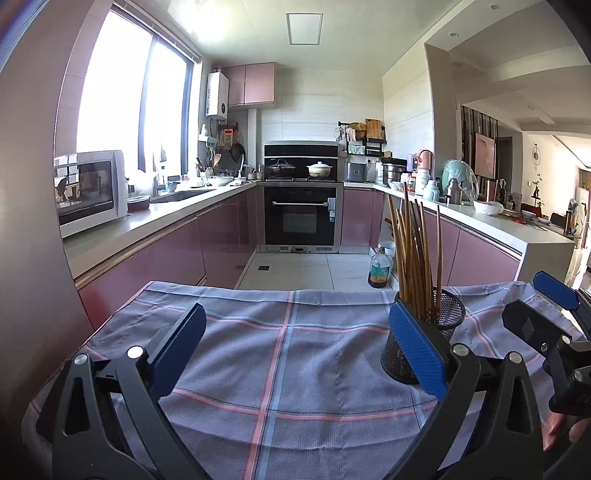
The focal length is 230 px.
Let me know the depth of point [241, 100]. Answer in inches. 88.5
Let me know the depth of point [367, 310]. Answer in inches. 14.1
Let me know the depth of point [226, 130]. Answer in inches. 95.0
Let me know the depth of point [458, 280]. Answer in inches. 34.2
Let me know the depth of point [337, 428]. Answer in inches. 6.5
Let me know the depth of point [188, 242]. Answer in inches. 35.3
